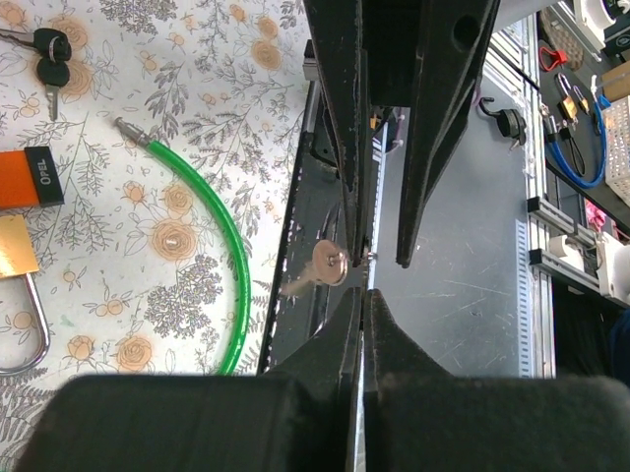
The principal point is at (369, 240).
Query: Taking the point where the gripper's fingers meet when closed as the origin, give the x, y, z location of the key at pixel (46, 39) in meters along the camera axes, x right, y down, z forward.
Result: (-0.271, -0.189, 0.205)
